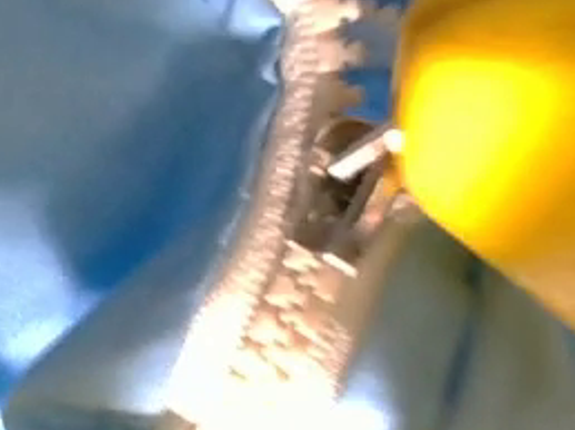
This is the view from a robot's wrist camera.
Which is nearer to us in this shot, the spot at pixel <478, 12> or the spot at pixel <451, 270>?
1. the spot at pixel <451, 270>
2. the spot at pixel <478, 12>
Answer:
2.
How far away does the spot at pixel <248, 411> sit from the point where this was shot?
1. 273 millimeters
2. 82 millimeters
3. 497 millimeters
4. 150 millimeters
Answer:
2.
depth from camera for the spot at pixel <420, 116>
1. 68 millimeters
2. 146 millimeters
Answer:
1.
What's the camera's distance to the spot at pixel <395, 190>?
1. 43 millimeters
2. 79 millimeters
Answer:
2.
Camera distance of the spot at pixel <353, 328>?
1. 159 millimeters
2. 40 millimeters
3. 20 millimeters
4. 80 millimeters
Answer:
4.
How far back from the lens is the spot at pixel <366, 110>?
1. 158 millimeters
2. 85 millimeters
Answer:
2.
how far is the spot at pixel <478, 12> from the spot at pixel <248, 411> in real life
1. 41 millimeters
2. 19 millimeters
Answer:
1.
Tell me how far it is between the spot at pixel <366, 110> and the spot at pixel <353, 328>.
Answer:
21 millimeters.
